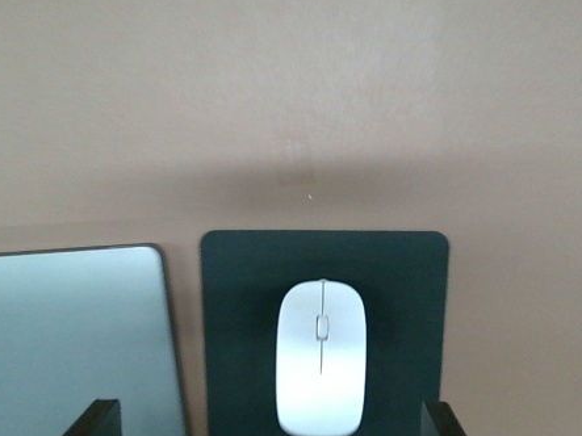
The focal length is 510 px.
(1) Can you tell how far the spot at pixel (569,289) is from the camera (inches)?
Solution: 13.1 in.
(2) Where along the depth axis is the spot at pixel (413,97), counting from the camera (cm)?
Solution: 31.3 cm.
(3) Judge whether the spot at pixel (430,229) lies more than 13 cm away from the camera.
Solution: Yep.
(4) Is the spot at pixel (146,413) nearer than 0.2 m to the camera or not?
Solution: Nope.
